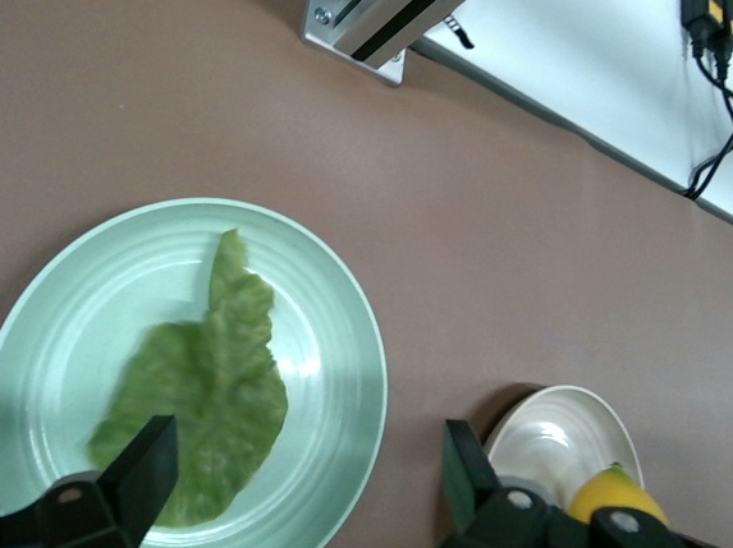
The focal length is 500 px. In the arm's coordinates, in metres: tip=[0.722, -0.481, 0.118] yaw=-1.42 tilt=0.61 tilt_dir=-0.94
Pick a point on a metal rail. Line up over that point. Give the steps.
Metal rail: at (402, 0)
Going straight down, the gripper lands at: (214, 414)
Error right in the image ≈ 0.082 m
Error up in the image ≈ 0.226 m
Image right, in the arm's axes = (cos(yaw), sin(yaw)) = (cos(-1.42), sin(-1.42)) = (0.150, -0.989)
Image up, in the arm's axes = (-sin(yaw), cos(yaw)) = (0.989, 0.150)
Move = error right · image right + error up · image up = 0.082 · (0.150, -0.989) + 0.226 · (0.989, 0.150) = (0.236, -0.047) m
Goal = tip + move = (0.722, -0.481) + (0.236, -0.047) = (0.958, -0.528) m
Length of the move = √(0.236² + (-0.047)²) = 0.241 m
Lined up to begin with (within 0.02 m)? 0.241 ≥ 0.02, so no
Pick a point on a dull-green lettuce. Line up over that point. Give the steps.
Dull-green lettuce: at (205, 388)
Going straight down, the gripper lands at: (214, 414)
Error right in the image ≈ -0.006 m
Error up in the image ≈ 0.013 m
Image right, in the arm's axes = (cos(yaw), sin(yaw)) = (cos(-1.42), sin(-1.42)) = (0.150, -0.989)
Image up, in the arm's axes = (-sin(yaw), cos(yaw)) = (0.989, 0.150)
Move = error right · image right + error up · image up = -0.006 · (0.150, -0.989) + 0.013 · (0.989, 0.150) = (0.012, 0.008) m
Goal = tip + move = (0.722, -0.481) + (0.012, 0.008) = (0.734, -0.473) m
Length of the move = √(0.012² + 0.008²) = 0.014 m
Lined up to begin with (within 0.02 m)? 0.014 < 0.02, so yes
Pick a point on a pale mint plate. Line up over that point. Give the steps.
Pale mint plate: at (338, 318)
Going straight down, the gripper lands at: (214, 414)
Error right in the image ≈ 0.071 m
Error up in the image ≈ 0.050 m
Image right, in the arm's axes = (cos(yaw), sin(yaw)) = (cos(-1.42), sin(-1.42)) = (0.150, -0.989)
Image up, in the arm's axes = (-sin(yaw), cos(yaw)) = (0.989, 0.150)
Move = error right · image right + error up · image up = 0.071 · (0.150, -0.989) + 0.050 · (0.989, 0.150) = (0.060, -0.063) m
Goal = tip + move = (0.722, -0.481) + (0.060, -0.063) = (0.782, -0.544) m
Length of the move = √(0.060² + (-0.063)²) = 0.087 m
Lined up to begin with (within 0.02 m)? 0.087 ≥ 0.02, so no
